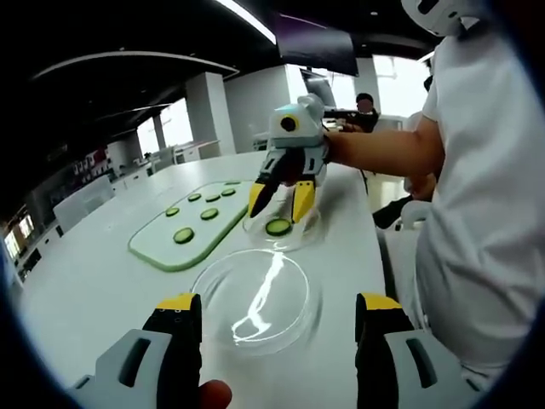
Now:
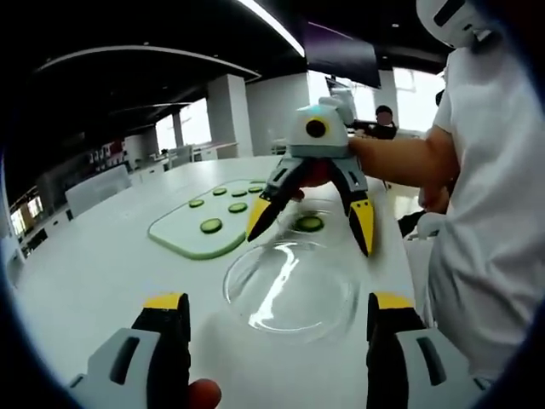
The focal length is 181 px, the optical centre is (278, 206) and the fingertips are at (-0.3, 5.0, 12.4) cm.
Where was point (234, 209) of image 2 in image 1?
[206, 216]
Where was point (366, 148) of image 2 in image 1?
[344, 140]
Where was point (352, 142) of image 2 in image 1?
[330, 135]
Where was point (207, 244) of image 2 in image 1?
[179, 256]
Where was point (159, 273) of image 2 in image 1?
[139, 287]
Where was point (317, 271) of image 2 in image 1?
[281, 278]
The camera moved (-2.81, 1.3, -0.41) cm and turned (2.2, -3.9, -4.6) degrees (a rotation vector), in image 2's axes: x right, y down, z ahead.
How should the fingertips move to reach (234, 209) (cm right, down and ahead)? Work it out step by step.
In image 1: (206, 216)
Lens distortion: too large to triangulate
Depth by eye ≈ 28.7 cm
Right of the camera = (x − centre x) × depth ÷ focal length = (234 − 278) × 28.7 ÷ 181 = -7.0 cm
Down from the camera = (y − centre y) × depth ÷ focal length = (209 − 206) × 28.7 ÷ 181 = 0.5 cm
Offset = (right, down, depth) − fingertips = (-7.0, 0.5, 28.7) − (-0.3, 5.0, 12.4) = (-6.7, -4.5, 16.3) cm
Between the fingers? no
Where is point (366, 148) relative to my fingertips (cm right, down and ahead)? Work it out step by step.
In image 1: (344, 140)
Lens distortion: too large to triangulate
Depth by eye ≈ 26.9 cm
Right of the camera ≈ 15.0 cm
Down from the camera ≈ -9.9 cm
Offset = (right, down, depth) − fingertips = (15.0, -9.9, 26.9) − (-0.3, 5.0, 12.4) = (15.3, -14.9, 14.5) cm
Between the fingers? no
